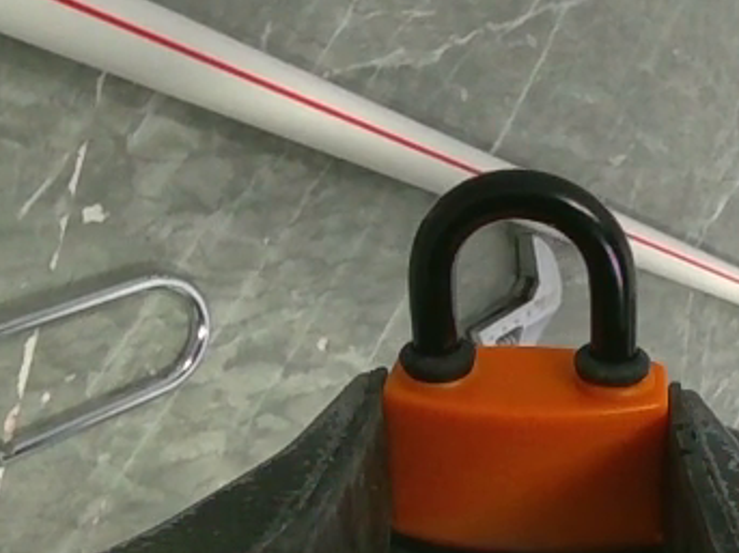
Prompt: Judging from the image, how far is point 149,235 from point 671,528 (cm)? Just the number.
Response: 25

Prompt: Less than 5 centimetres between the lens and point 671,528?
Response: nope

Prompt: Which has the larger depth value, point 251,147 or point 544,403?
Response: point 251,147

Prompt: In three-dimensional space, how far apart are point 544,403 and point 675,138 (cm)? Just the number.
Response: 48

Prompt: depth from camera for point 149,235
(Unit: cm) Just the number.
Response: 34

